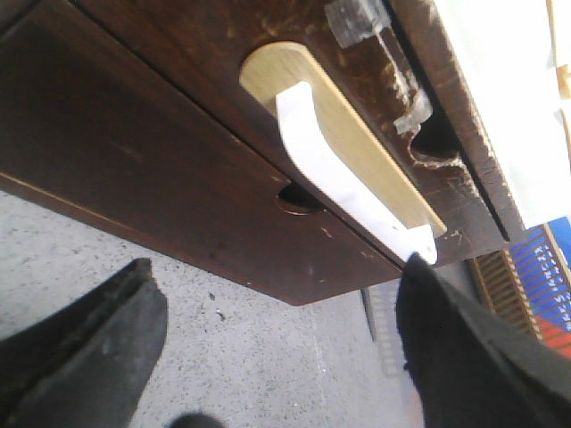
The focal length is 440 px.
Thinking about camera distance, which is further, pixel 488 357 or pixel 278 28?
pixel 278 28

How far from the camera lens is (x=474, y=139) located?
0.216m

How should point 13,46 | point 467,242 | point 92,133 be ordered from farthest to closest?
point 467,242 → point 92,133 → point 13,46

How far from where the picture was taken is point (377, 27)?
0.155 m

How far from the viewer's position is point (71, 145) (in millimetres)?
194

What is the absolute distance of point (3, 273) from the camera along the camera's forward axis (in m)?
0.204

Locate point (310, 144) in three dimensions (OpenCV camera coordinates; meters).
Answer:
(0.009, -0.019, 0.163)

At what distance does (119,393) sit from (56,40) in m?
0.121

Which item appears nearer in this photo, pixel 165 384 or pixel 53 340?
pixel 53 340

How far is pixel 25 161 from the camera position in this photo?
20.1 cm

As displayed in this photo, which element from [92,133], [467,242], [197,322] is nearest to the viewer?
[92,133]

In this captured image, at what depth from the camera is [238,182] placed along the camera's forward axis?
229mm

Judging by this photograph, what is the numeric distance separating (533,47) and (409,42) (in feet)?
0.178

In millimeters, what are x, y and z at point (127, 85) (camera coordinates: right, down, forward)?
(-61, -42, 168)

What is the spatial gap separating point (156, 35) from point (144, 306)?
98 mm

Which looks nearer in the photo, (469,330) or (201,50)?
(469,330)

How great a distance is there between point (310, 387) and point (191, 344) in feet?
0.511

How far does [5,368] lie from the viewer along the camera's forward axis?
0.064 meters

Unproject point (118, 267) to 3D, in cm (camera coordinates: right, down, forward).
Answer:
(-10.0, 4.4, 26.1)

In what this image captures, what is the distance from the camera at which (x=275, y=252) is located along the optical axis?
307mm

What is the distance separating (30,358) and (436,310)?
2.91 inches

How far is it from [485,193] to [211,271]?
0.641ft

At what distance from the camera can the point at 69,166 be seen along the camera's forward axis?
0.206 metres
